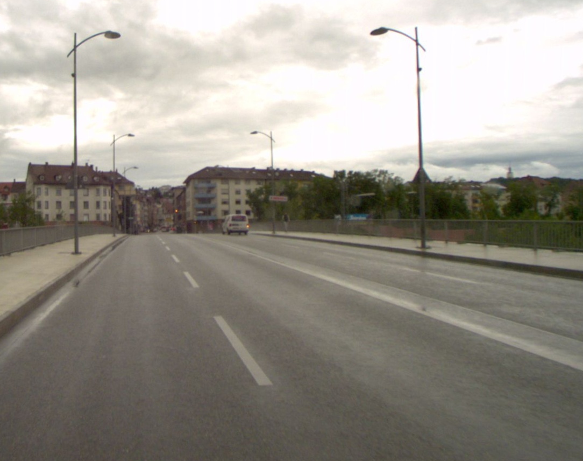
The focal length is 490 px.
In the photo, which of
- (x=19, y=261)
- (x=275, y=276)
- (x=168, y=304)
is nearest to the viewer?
(x=168, y=304)

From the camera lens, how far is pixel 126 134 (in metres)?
38.9

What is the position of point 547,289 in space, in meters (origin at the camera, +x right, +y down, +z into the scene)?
(5.03, 1.23, 12.43)

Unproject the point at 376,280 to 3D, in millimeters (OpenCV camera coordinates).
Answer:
(1825, 1199, 12915)

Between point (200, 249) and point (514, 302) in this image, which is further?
point (200, 249)

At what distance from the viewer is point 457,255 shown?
19001mm

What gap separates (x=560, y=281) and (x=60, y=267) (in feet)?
42.1

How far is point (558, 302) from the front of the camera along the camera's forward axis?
34.8ft

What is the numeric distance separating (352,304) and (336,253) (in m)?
11.3

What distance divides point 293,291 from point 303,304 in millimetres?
1583

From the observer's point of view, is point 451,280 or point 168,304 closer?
point 168,304

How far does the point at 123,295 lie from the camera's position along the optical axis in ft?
31.9

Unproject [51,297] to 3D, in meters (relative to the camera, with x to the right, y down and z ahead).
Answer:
(-4.86, 1.41, 9.15)

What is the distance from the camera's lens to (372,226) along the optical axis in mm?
31335

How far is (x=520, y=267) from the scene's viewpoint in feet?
51.2

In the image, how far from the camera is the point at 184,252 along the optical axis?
2085cm

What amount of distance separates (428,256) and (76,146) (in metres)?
13.5

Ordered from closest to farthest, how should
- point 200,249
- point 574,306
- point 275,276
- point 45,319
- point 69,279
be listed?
1. point 45,319
2. point 574,306
3. point 69,279
4. point 275,276
5. point 200,249

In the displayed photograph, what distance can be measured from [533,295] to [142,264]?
33.2 ft

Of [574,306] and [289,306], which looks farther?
[574,306]

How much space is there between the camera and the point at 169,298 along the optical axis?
9.59 metres

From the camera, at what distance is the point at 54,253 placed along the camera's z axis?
58.9ft

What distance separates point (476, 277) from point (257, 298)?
6.82m
